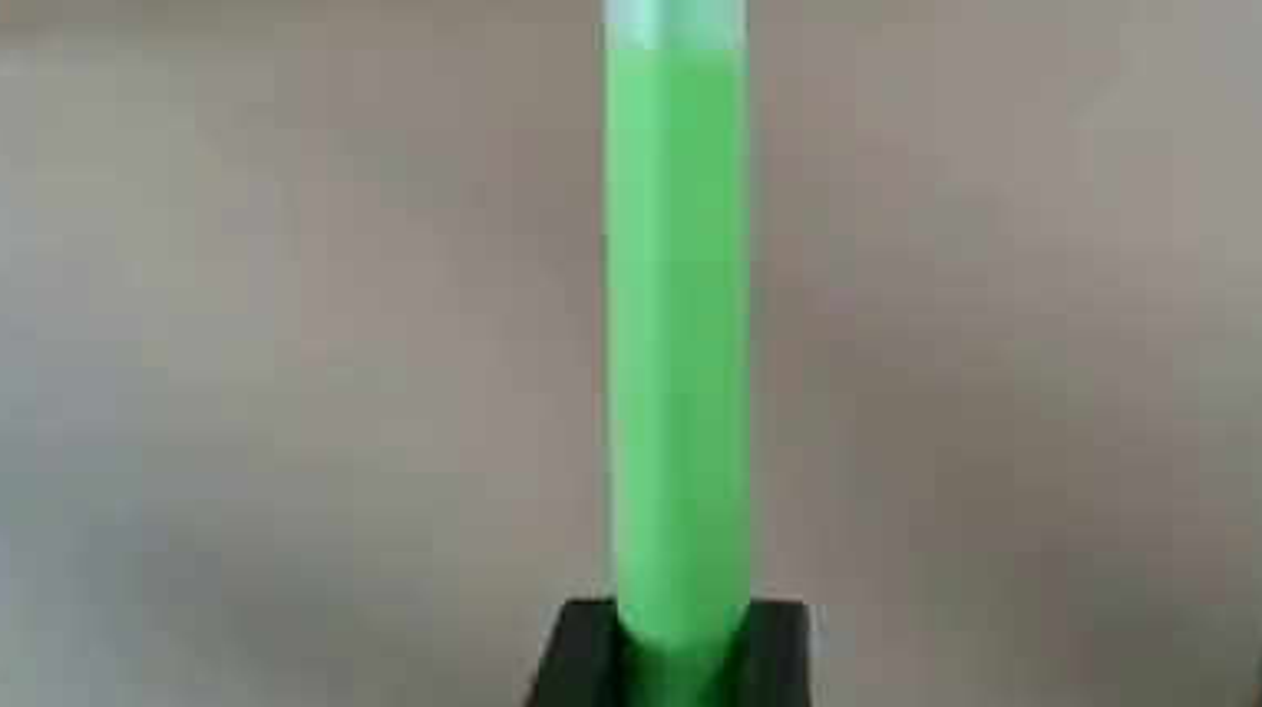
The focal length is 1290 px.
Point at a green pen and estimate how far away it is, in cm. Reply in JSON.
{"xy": [675, 269], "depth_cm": 13.4}
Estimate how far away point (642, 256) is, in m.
0.135
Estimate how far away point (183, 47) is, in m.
0.512
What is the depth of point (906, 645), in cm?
47.2
